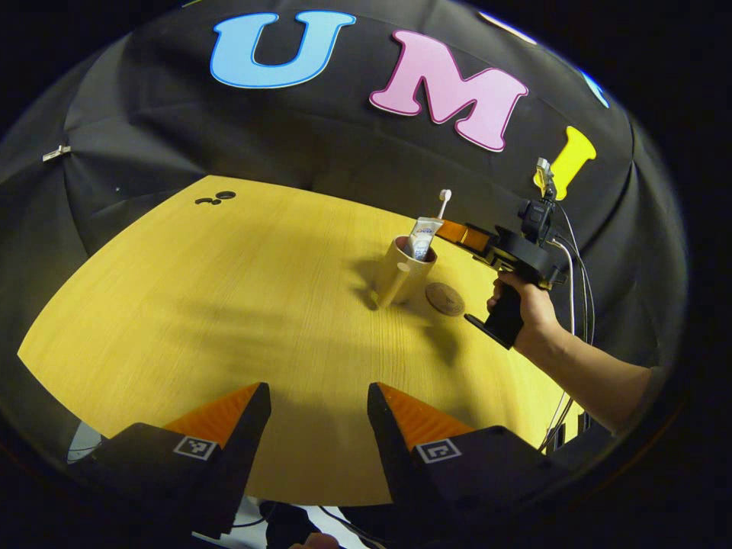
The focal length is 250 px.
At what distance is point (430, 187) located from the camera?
61.1 cm

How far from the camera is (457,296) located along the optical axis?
492mm

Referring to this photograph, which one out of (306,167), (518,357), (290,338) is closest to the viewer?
(290,338)

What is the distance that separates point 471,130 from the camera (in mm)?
451

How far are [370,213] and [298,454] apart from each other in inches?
24.70

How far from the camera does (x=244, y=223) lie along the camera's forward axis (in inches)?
18.08

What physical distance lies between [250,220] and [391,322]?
373 millimetres

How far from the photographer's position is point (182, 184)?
1.722 feet

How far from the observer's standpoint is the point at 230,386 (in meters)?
0.224

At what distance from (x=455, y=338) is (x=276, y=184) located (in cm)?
62.2

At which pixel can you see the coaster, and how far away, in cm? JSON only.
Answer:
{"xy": [446, 298], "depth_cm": 47.5}

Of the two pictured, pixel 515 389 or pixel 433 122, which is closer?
pixel 515 389

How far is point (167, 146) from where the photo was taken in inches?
16.17

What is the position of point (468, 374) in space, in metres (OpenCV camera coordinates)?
(0.177, 0.182, 0.349)

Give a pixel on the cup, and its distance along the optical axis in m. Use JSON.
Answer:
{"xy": [404, 271], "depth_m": 0.326}

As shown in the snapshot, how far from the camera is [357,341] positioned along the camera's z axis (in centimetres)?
33.7

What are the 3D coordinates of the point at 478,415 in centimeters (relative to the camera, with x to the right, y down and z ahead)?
(18.9, 24.2, 29.2)

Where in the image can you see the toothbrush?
[444,198]

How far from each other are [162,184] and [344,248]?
58.9cm

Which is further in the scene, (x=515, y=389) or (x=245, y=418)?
(x=515, y=389)

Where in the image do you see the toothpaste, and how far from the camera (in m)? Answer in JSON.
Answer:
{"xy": [424, 234], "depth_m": 0.336}
